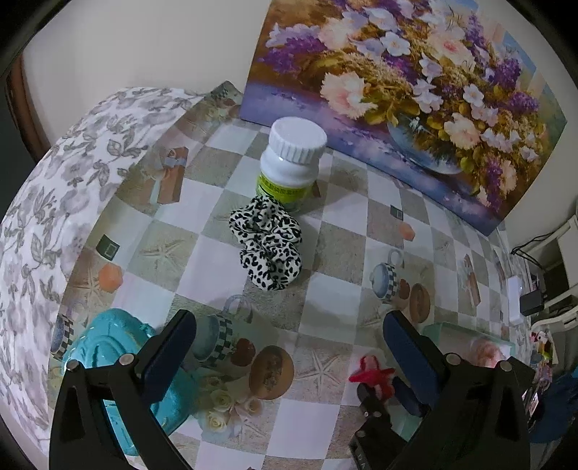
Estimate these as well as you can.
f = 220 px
(1) What's the spatial distance between the flower painting at (424, 90) and the white pill bottle at (289, 160)?
A) 5.0 in
B) 10.2 in
Solution: B
(2) What's the camera's distance to the black-and-white spotted scrunchie?
A) 8.4 in
B) 5.8 in
C) 4.0 in
Solution: A
(3) What does the black-and-white spotted scrunchie measure across?
A) 5.9 in
B) 3.6 in
C) 2.2 in
Solution: C
(4) Can you see whether the flower painting or the white pill bottle is farther from the camera?
A) the flower painting
B) the white pill bottle
Solution: A
